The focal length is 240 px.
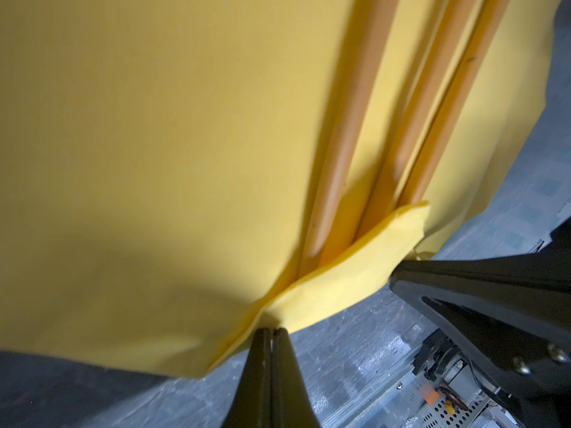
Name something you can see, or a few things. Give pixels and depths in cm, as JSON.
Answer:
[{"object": "paper napkin", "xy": [109, 148], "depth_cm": 4.0}]

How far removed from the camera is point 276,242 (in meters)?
0.074

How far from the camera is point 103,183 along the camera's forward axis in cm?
4.2

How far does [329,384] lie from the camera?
18.1 centimetres

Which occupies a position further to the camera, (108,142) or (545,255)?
(545,255)

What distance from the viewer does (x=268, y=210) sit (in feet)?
0.217

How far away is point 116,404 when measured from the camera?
0.073 m

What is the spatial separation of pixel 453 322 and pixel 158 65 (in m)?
0.166

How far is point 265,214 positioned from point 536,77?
0.150 m

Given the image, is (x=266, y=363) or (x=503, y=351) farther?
(x=503, y=351)

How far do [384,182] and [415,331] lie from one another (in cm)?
22.9

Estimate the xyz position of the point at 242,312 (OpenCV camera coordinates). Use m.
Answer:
(-0.015, 0.031, 0.081)

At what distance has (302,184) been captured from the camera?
6.8cm

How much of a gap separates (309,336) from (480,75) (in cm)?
12.9

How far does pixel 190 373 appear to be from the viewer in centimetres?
8.1

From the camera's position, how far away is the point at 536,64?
0.114 metres

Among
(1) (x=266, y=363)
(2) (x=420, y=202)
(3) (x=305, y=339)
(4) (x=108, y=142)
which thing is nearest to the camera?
(4) (x=108, y=142)

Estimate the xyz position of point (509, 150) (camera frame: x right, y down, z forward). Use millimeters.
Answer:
(128, -34, 145)
